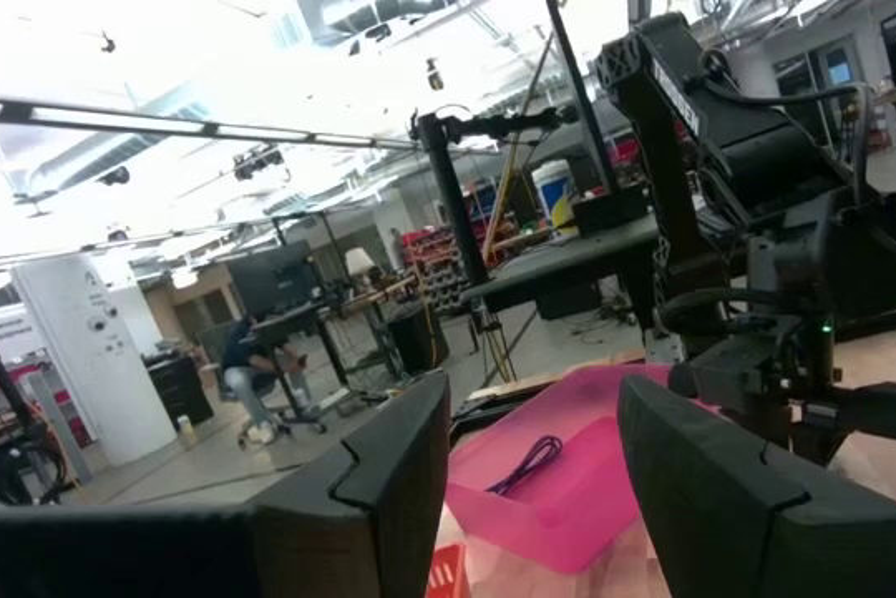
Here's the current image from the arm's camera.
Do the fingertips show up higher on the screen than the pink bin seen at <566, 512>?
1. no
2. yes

2

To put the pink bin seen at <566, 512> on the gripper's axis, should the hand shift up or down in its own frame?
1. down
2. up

1

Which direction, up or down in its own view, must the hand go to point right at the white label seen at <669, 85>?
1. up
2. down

1

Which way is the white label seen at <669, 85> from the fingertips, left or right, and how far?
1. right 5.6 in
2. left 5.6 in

1

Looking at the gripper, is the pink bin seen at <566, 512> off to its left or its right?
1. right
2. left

1

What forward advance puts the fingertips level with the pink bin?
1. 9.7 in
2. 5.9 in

1

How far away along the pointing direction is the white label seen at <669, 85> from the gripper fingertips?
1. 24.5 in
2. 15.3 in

2

